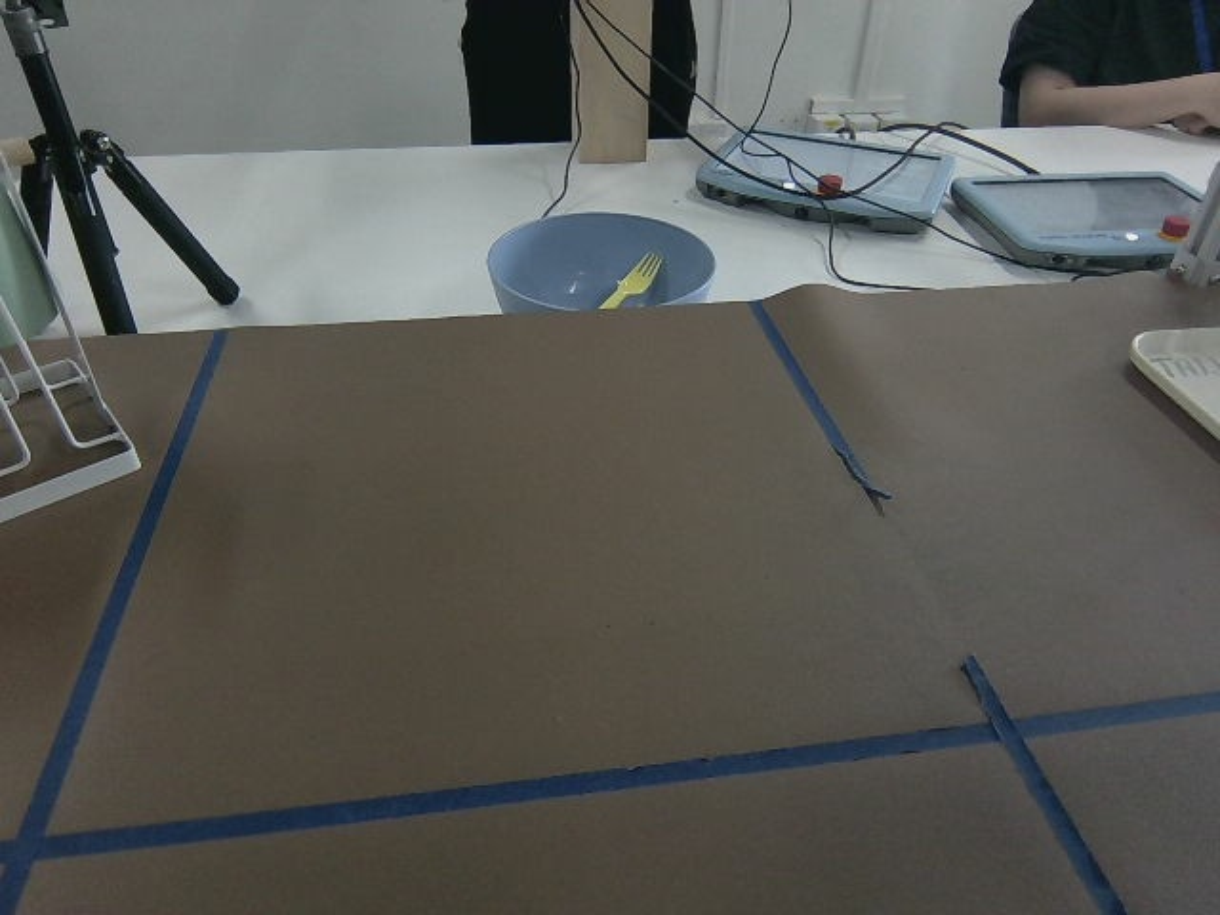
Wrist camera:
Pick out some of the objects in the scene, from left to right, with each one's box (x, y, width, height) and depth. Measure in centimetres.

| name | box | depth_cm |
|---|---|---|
| black tripod | [0, 0, 240, 334] | 69.4 |
| white wire rack | [0, 154, 141, 368] | 52.5 |
| blue plastic bowl | [488, 214, 227, 99] | 82.2 |
| yellow fork | [599, 252, 64, 57] | 82.2 |
| gray teach pendant tablet | [696, 130, 259, 103] | 109.2 |
| gray teach pendant tablet | [951, 172, 250, 99] | 101.6 |

